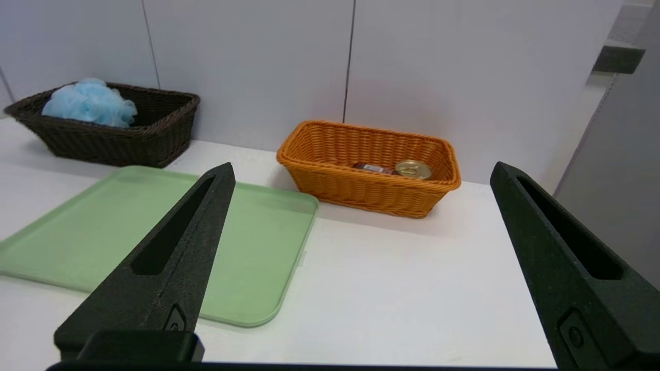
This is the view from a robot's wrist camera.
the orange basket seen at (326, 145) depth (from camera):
0.679 meters
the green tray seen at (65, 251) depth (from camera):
0.440 meters
